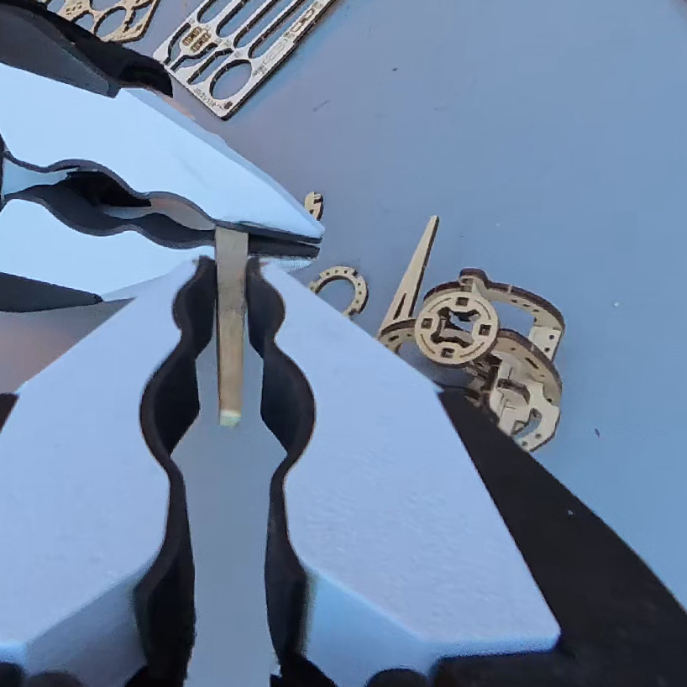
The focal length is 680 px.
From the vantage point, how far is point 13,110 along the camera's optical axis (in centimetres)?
17.4

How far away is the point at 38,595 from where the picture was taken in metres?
0.065

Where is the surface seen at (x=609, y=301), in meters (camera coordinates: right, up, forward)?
(0.082, 0.014, 0.233)

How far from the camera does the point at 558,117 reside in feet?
0.875

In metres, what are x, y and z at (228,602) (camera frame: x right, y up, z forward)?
(-0.042, -0.089, 0.234)

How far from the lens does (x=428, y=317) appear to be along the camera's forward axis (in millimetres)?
191

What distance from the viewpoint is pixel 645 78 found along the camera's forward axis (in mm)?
261

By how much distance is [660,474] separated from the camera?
208 mm

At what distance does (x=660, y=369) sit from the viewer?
8.64 inches

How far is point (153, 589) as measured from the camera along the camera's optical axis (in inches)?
2.71

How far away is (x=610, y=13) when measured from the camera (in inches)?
10.95
